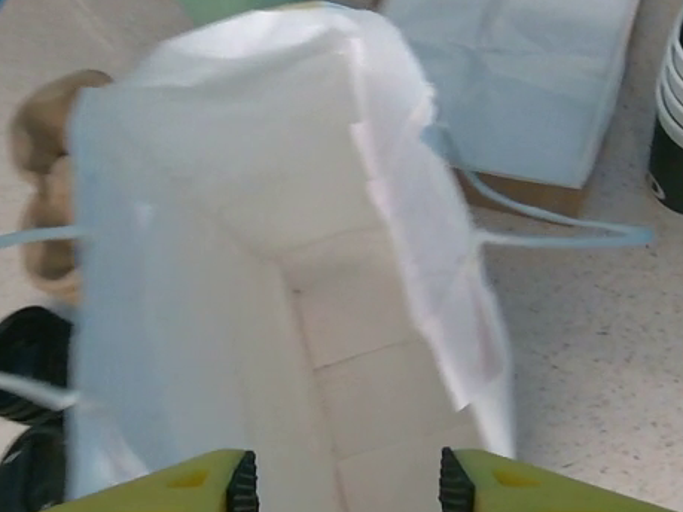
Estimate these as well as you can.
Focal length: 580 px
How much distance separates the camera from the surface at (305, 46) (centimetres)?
24.8

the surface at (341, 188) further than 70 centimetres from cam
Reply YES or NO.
NO

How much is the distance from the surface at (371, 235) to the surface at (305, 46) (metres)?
0.206

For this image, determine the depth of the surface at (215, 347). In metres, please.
0.301

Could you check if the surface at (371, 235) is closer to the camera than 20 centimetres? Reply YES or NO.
NO

